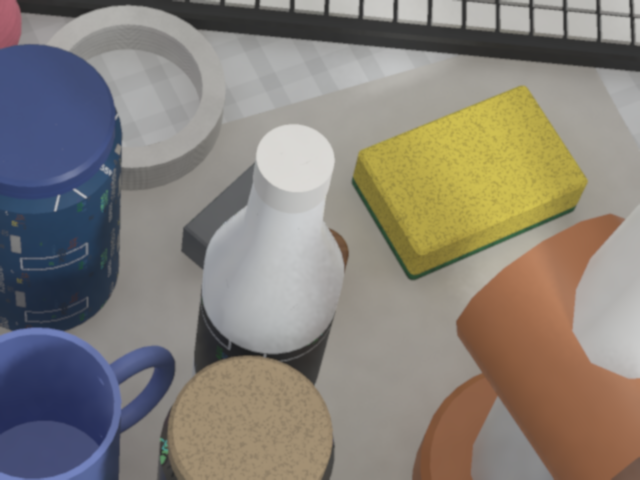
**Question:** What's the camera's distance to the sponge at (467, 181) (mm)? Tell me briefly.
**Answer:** Roughly 926 millimeters.

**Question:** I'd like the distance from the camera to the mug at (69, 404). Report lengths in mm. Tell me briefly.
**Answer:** Looks like 846 millimeters.

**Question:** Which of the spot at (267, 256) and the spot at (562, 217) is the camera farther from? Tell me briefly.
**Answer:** The more distant is the spot at (562, 217).

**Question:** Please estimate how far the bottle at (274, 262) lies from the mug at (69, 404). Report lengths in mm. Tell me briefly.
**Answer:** Just about 167 millimeters.

